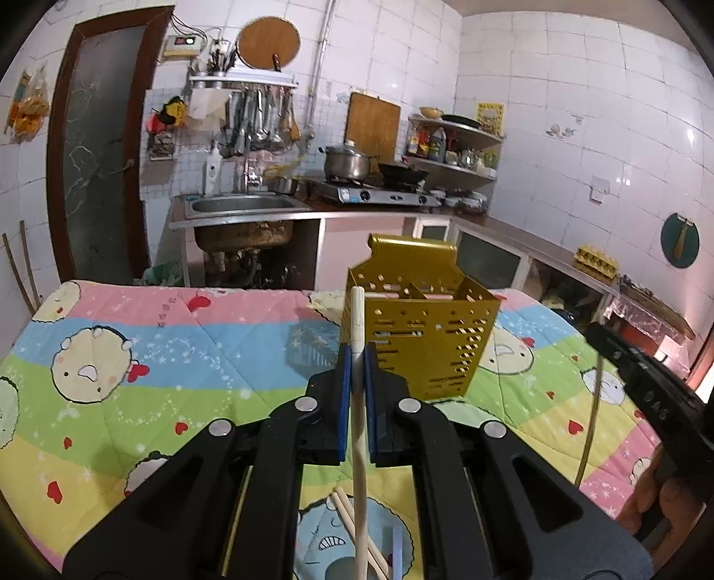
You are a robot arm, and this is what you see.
the spot at pixel (301, 244) z distance from camera (m): 1.3
distance camera to the spot at pixel (291, 254) (m): 1.4
the spot at pixel (188, 395) camera distance (m): 0.2
distance to the spot at pixel (501, 119) minus distance to the spot at pixel (560, 415) (m): 1.4
